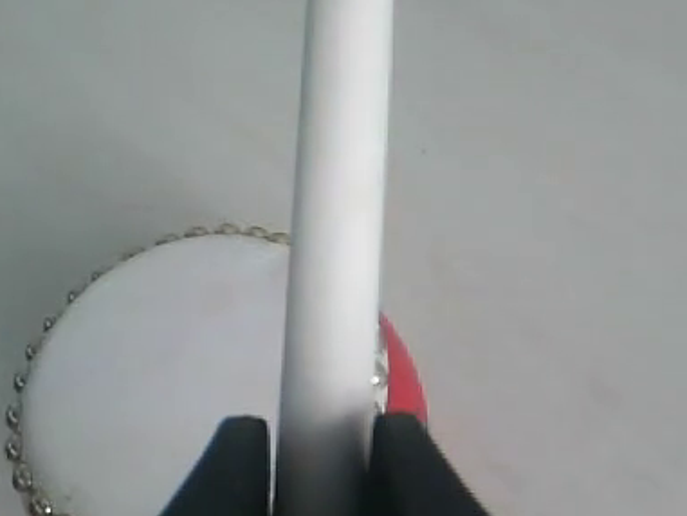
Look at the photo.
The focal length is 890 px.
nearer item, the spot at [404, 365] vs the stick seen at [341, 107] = The stick seen at [341, 107]
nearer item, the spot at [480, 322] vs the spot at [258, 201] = The spot at [480, 322]
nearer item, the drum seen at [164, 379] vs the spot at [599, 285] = The drum seen at [164, 379]
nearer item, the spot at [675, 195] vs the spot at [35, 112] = The spot at [675, 195]
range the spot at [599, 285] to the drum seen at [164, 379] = 0.219m
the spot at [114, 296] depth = 0.306m
